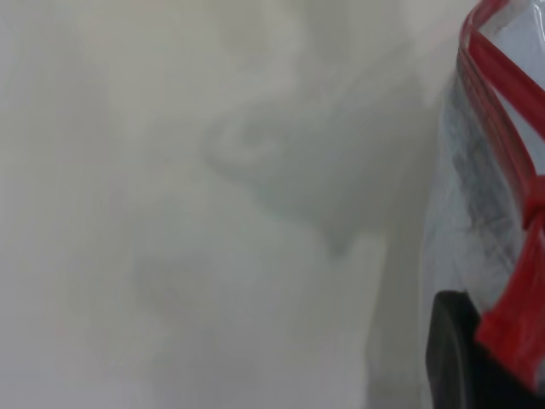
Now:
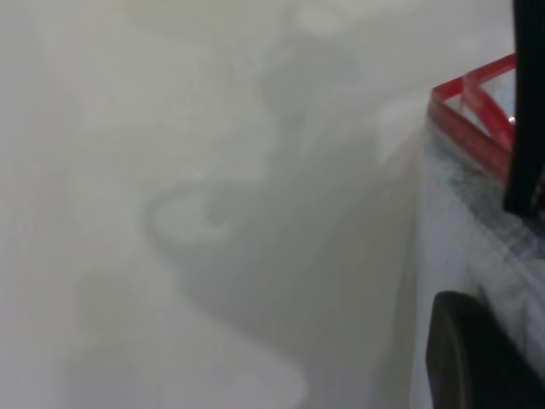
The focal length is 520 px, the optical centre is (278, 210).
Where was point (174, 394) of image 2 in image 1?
[254, 286]
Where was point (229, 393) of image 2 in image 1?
[302, 277]
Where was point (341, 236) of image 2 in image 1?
[382, 122]
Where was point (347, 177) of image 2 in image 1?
[378, 66]
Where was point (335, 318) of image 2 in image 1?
[388, 196]
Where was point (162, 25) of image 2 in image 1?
out of view
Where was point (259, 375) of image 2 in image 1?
[326, 258]
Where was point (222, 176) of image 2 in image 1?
[258, 93]
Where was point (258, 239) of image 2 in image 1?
[302, 142]
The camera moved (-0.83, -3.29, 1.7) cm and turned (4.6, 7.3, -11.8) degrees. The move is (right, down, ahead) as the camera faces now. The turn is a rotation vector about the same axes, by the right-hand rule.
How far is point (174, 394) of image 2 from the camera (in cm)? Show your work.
Same point in image 1: (254, 286)
Lens distortion: small
Corrected for the turn = (254, 286) rotated by (-4.6, -7.3, 11.8) degrees = (166, 317)
Parallax in y = 317 - 394 = -77 px
Pixels from centre = 317 - 210 = 107 px
Depth = (focal length × move down - pixels from centre × move ahead) / parallax = (520 × (-3.29) - 107 × 1.7) / (-77) = (-1710.8 - 181.9) / (-77) = -1892.7 / (-77) = 24.6 cm
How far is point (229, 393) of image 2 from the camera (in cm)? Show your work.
Same point in image 1: (302, 277)
Lens distortion: small
Corrected for the turn = (302, 277) rotated by (-4.6, -7.3, 11.8) degrees = (217, 317)
Parallax in y = 317 - 393 = -76 px
Pixels from centre = 317 - 210 = 107 px
Depth = (focal length × move down - pixels from centre × move ahead) / parallax = (520 × (-3.29) - 107 × 1.7) / (-76) = (-1710.8 - 181.9) / (-76) = -1892.7 / (-76) = 24.9 cm
